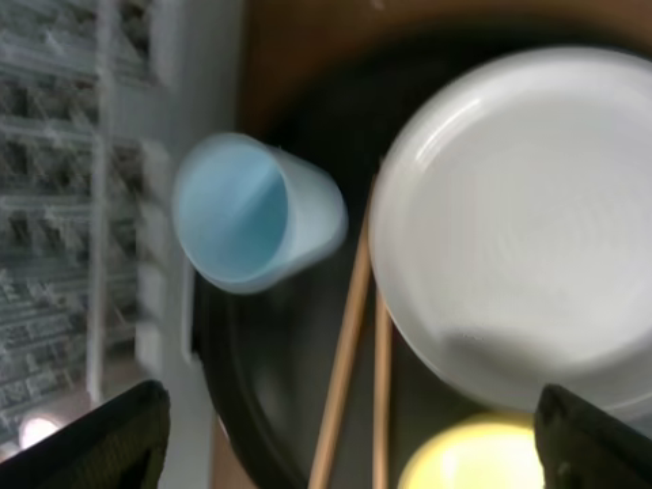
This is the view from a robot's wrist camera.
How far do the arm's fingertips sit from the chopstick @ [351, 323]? The fingertips are 20.2 cm from the chopstick @ [351, 323].
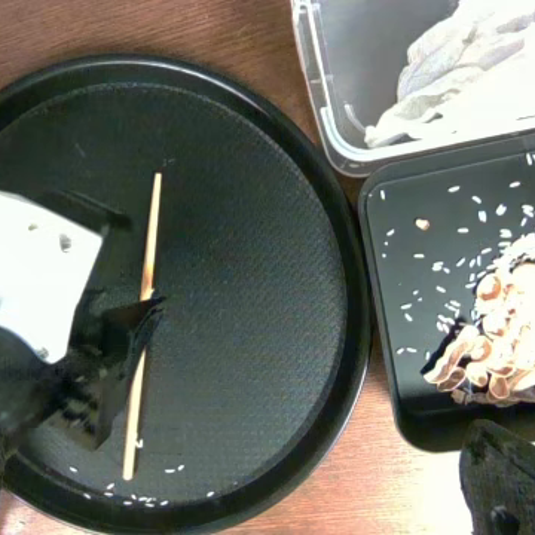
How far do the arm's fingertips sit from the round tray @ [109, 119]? The fingertips are 31.1 cm from the round tray @ [109, 119].
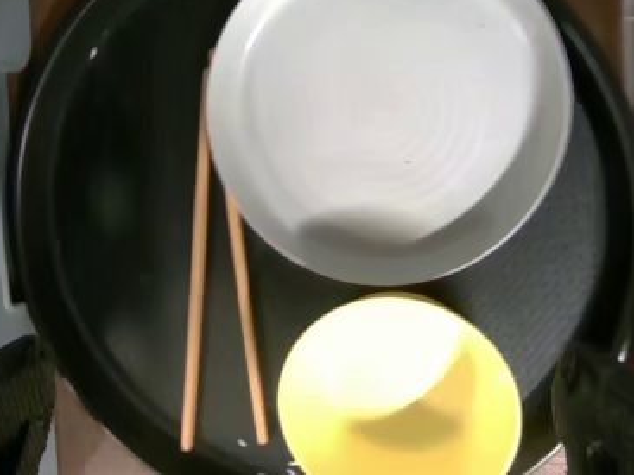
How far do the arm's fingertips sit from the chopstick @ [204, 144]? The fingertips are 25.0 cm from the chopstick @ [204, 144].
